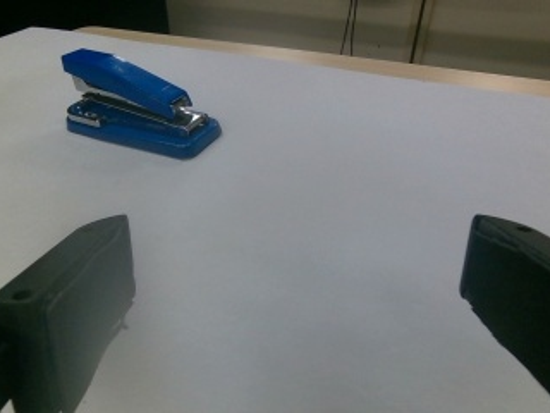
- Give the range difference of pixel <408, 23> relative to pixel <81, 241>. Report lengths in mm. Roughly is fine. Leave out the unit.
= 1255
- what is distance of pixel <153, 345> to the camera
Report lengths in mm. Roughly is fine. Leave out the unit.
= 160
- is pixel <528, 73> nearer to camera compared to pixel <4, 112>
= Nope
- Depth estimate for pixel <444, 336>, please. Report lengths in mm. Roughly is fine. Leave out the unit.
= 160
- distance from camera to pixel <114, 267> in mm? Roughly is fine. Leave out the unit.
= 80
